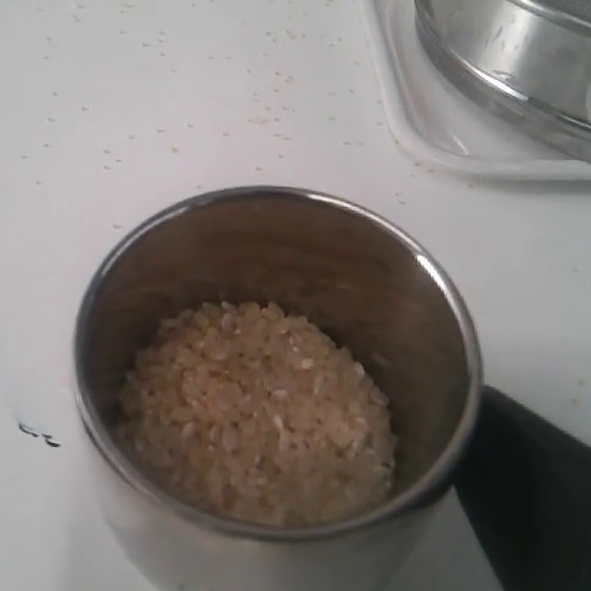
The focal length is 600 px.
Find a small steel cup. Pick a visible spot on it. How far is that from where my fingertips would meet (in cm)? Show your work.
Where the fingertips would meet: at (221, 429), depth ≈ 12.0 cm
Small steel cup: at (305, 251), depth ≈ 13.1 cm
Forward = object depth - fingertip depth = 13.1 - 12.0 = 1.1 cm
Right of the fingertips ≈ 1.8 cm
Down from the fingertips ≈ -3.5 cm
Total distance = √(forward² + right² + down²) = √(1.1² + 1.8² + (-3.5)²) = 4.1 cm
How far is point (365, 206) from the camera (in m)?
0.220
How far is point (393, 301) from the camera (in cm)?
12.2
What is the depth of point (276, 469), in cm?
12.4
